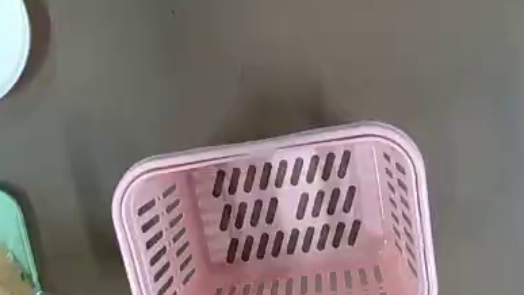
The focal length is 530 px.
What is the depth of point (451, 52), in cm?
56.7
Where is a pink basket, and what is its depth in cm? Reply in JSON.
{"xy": [279, 245], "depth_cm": 62.5}
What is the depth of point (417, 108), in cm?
58.2
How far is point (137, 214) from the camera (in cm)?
48.4
